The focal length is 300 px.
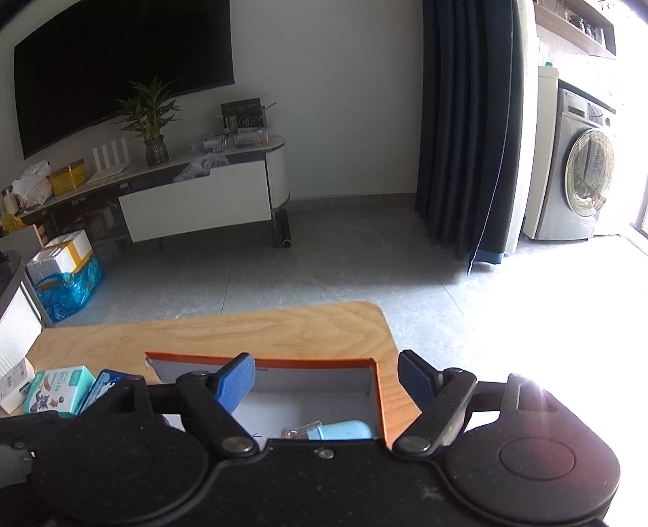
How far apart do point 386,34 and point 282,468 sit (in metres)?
1.557

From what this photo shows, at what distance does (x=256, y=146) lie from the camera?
1.072 m

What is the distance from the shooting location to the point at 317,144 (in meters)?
1.343

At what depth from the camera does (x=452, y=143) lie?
101.5 cm

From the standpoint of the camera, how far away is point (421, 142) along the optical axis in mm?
1262

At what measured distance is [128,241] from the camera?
1382 mm

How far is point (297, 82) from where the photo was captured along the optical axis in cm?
114.8

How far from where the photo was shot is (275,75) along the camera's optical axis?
1.113 metres

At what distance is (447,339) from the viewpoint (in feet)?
2.700

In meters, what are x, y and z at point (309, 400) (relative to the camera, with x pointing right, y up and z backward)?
(-0.015, -0.108, -0.268)

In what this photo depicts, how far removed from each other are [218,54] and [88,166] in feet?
2.876

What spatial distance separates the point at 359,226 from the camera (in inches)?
55.18

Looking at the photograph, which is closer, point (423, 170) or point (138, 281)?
point (138, 281)

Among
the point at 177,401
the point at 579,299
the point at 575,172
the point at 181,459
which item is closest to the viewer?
the point at 181,459

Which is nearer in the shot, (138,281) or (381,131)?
(138,281)

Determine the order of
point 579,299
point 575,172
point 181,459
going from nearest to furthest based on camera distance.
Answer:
point 181,459
point 579,299
point 575,172

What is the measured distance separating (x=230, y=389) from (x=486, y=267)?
1.213 metres

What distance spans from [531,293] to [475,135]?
619 mm

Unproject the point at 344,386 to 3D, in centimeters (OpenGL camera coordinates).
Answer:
(1.8, -9.3, -26.6)

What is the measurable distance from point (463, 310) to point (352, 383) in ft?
2.533

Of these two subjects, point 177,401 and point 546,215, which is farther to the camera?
point 546,215

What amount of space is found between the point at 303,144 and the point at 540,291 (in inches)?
48.14

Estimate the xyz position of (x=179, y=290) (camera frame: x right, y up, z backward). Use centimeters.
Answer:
(-55.6, -2.4, -106.6)
